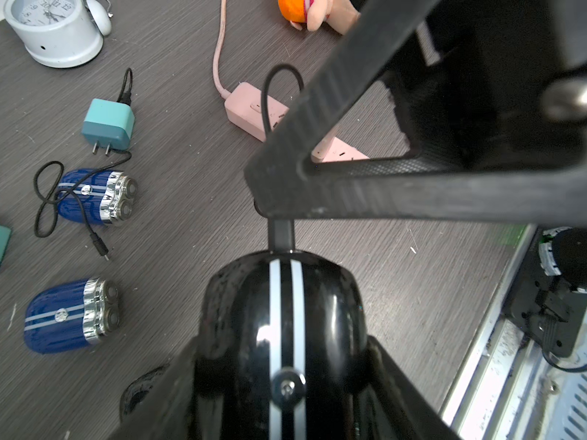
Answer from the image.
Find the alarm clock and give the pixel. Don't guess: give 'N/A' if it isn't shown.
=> (x=57, y=30)
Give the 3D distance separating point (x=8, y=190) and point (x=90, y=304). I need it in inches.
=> ~7.0 in
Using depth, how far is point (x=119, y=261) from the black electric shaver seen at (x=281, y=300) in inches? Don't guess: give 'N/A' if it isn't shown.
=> ~10.2 in
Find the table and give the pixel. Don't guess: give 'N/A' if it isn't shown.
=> (x=422, y=289)
